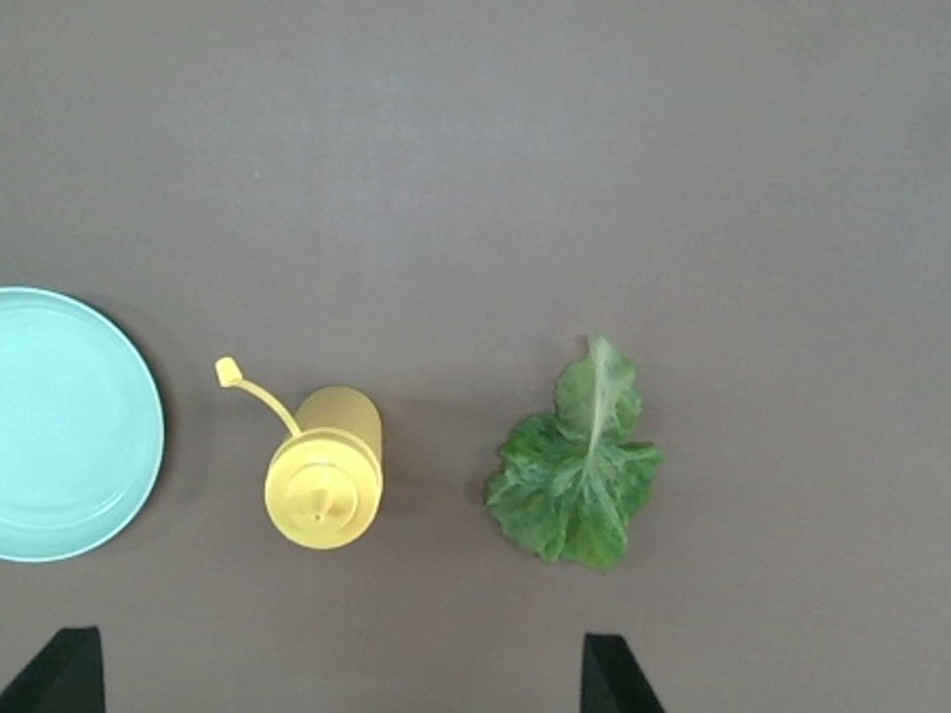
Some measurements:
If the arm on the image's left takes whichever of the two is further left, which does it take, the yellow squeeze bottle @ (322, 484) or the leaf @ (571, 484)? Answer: the yellow squeeze bottle
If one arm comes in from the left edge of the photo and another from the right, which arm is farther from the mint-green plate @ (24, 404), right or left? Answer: right
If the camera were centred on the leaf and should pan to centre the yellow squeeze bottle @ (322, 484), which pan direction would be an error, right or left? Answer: right
